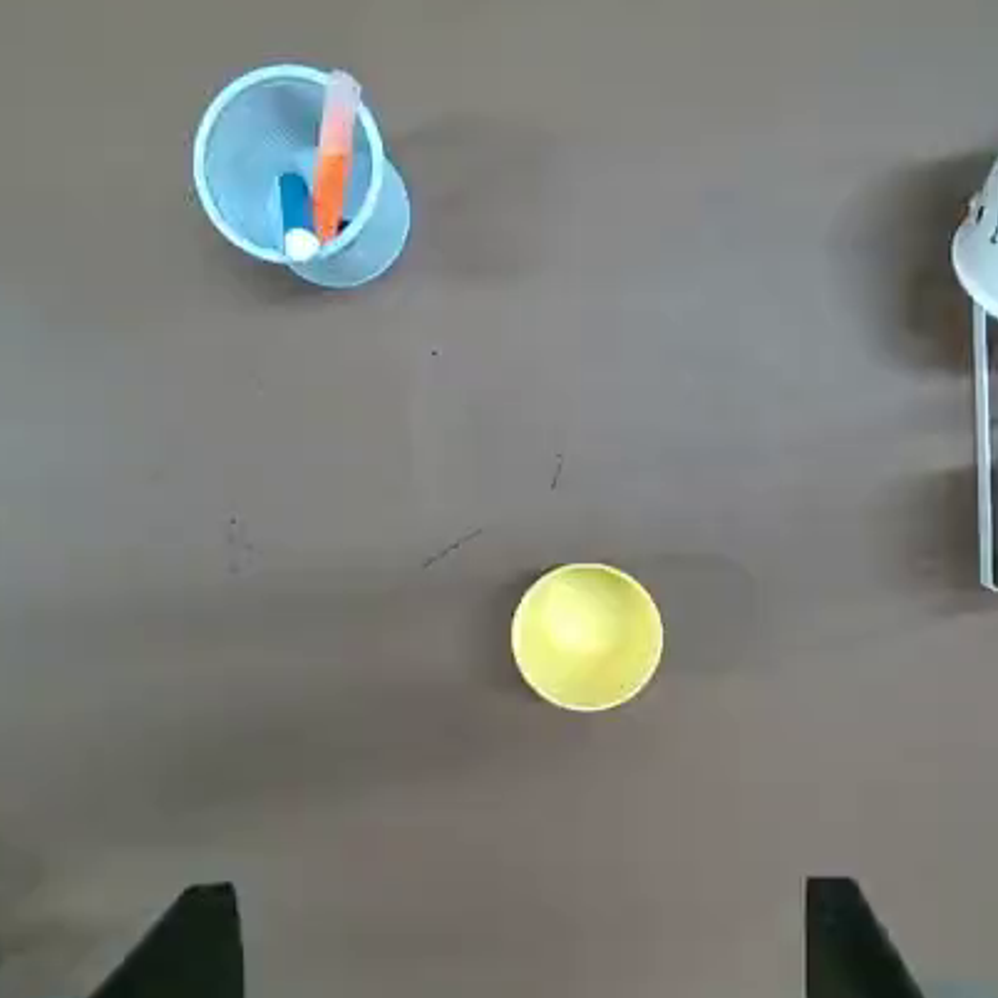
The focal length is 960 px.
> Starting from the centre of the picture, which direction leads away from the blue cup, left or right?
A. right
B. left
A.
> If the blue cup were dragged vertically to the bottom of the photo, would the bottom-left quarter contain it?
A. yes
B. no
A.
